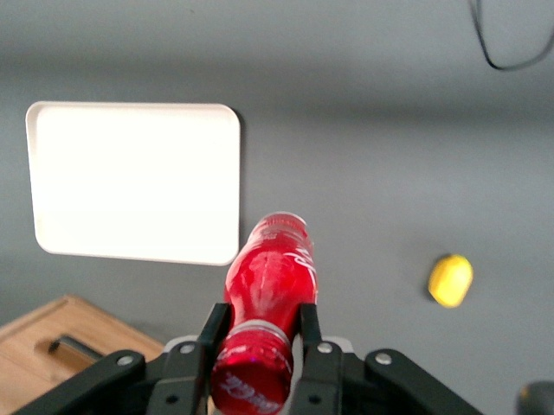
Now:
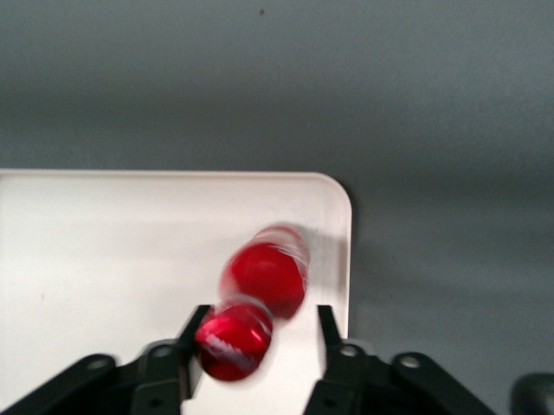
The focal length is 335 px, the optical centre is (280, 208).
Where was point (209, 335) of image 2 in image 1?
moved
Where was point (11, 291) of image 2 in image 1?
[52, 173]
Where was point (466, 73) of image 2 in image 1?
[304, 49]
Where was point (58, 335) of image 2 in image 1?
[81, 198]
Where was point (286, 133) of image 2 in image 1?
[207, 82]
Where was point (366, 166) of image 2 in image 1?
[250, 101]
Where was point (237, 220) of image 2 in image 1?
[180, 132]
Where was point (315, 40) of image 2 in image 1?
[223, 27]
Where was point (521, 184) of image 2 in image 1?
[332, 113]
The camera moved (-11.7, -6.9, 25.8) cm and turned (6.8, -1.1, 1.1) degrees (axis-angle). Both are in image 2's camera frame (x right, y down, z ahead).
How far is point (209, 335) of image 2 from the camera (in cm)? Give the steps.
In image 1: it moved, so can't triangulate
Estimated depth ≈ 11.9 cm
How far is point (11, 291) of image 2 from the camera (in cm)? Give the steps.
In image 1: (52, 173)
Lens distortion: small
With the camera's turn undone = (52, 173) rotated by (-6.8, 1.1, -1.1) degrees = (62, 217)
Disparity in y = 217 − 291 = -74 px
Pixels from centre = 217 − 208 = 9 px
Depth = (focal length × move down − pixels from centre × move ahead) / disparity = (335 × (-6.9) − 9 × 25.8) / (-74) = (-2311.5 − 232.2) / (-74) = -2543.7 / (-74) = 34.4 cm
